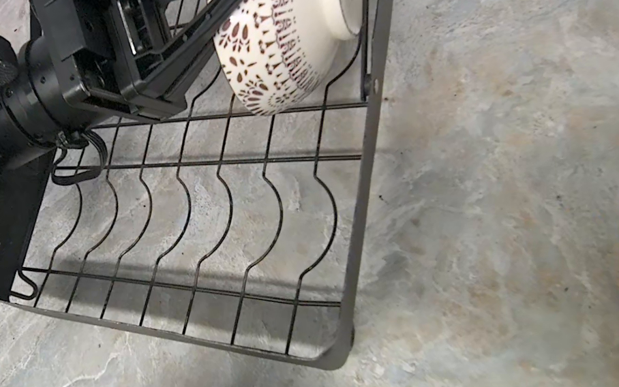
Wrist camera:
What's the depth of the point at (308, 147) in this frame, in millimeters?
352 millimeters

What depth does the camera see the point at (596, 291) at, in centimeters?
28.2 centimeters

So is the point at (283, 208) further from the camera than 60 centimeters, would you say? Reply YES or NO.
NO

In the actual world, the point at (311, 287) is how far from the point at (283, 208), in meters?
0.058 meters

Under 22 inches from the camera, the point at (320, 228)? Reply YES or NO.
YES

